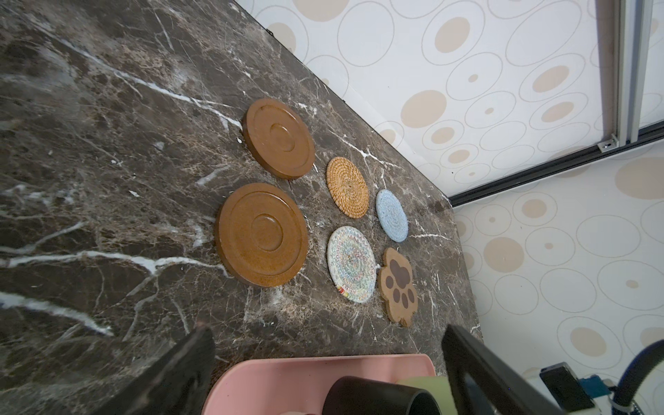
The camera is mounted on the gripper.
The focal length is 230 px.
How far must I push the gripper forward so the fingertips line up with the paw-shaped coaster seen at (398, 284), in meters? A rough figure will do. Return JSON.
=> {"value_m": 0.25}
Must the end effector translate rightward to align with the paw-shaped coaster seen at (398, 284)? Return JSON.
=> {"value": true}
